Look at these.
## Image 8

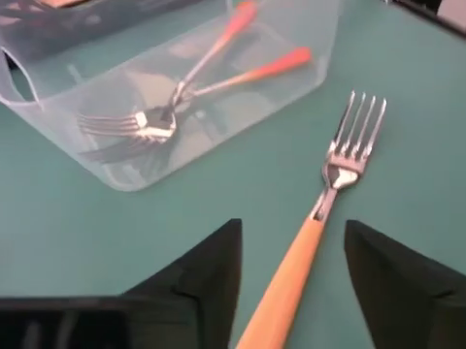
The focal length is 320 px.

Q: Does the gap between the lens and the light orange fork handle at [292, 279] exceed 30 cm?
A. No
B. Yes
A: A
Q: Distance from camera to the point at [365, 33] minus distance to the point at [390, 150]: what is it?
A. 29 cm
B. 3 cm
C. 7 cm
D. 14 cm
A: C
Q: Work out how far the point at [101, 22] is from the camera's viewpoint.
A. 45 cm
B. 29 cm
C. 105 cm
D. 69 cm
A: B
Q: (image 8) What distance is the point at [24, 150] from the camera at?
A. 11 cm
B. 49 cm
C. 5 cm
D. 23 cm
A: D
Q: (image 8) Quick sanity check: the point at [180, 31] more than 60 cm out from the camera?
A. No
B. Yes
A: A
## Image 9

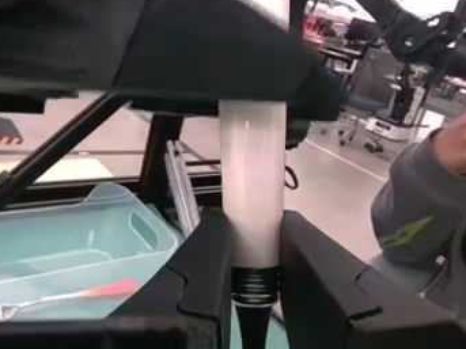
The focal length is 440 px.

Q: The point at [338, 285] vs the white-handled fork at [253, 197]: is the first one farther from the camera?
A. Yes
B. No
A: B
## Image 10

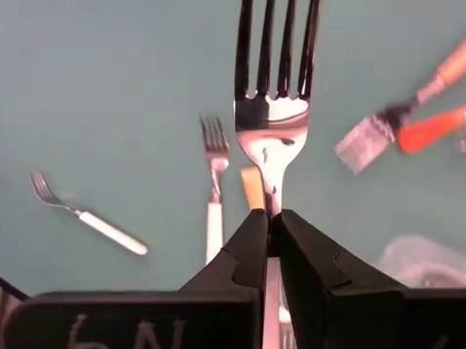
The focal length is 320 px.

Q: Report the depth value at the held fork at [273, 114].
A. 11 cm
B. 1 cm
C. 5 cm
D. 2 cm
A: A
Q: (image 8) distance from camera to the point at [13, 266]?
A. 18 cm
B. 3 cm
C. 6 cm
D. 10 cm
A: A
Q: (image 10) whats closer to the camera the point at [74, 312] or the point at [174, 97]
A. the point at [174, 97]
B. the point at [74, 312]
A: B
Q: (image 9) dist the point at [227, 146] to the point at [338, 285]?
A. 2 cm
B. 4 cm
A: B
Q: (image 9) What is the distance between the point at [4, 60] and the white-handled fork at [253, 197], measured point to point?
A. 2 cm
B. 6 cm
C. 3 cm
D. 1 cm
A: B
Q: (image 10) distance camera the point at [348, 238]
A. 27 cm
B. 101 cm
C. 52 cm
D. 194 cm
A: A
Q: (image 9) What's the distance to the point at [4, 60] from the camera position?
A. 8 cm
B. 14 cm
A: A
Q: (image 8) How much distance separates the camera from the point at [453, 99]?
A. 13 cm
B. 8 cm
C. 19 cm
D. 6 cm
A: C
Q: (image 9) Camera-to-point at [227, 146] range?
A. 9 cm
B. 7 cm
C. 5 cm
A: A
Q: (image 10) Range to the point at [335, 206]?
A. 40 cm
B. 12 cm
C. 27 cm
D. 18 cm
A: C
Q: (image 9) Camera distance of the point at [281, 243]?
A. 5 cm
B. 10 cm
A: B
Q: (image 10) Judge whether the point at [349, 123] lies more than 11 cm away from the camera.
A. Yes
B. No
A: A
